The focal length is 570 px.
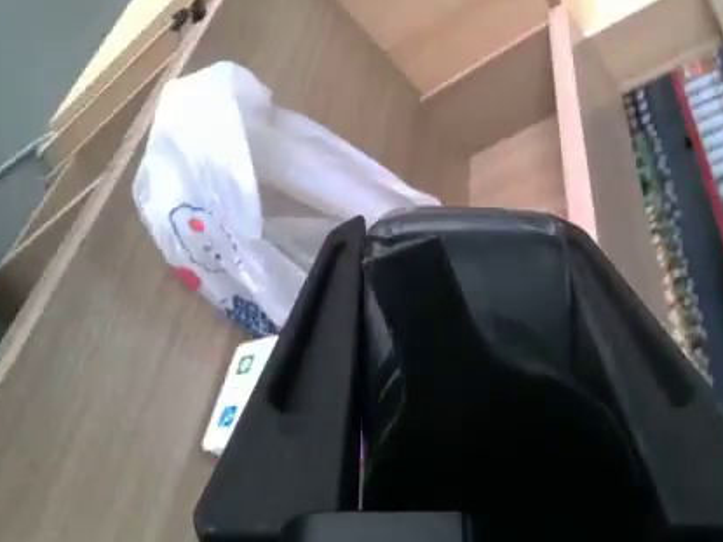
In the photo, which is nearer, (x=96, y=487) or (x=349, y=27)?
(x=96, y=487)

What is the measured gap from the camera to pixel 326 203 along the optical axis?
0.597m

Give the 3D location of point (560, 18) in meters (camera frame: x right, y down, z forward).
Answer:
(0.268, -0.341, 0.743)

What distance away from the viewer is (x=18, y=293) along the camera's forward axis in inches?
38.90

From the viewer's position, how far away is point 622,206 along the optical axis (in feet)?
2.000

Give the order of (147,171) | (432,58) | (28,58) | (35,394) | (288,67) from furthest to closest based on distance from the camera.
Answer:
(28,58), (432,58), (288,67), (147,171), (35,394)

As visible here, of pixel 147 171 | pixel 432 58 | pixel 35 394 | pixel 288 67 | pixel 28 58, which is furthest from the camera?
pixel 28 58

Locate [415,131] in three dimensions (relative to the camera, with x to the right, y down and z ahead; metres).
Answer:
(0.083, -0.212, 0.858)

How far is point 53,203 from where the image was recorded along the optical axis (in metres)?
1.053

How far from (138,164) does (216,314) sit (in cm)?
13.8

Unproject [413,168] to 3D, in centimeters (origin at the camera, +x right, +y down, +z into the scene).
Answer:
(7.7, -15.0, 82.5)

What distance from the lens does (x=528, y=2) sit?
0.760 meters

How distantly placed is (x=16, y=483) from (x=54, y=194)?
82.8 cm

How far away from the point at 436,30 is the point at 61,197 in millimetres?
725

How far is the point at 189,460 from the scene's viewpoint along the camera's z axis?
1.427 feet

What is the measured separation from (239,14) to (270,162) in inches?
7.74

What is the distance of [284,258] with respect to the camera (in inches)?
17.83

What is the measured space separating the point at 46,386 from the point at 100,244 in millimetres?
110

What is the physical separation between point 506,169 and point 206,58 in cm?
50.3

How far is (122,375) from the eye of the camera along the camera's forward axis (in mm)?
419

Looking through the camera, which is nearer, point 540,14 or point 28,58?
point 540,14

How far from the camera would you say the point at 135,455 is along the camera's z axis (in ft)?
1.338

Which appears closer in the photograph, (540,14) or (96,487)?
(96,487)
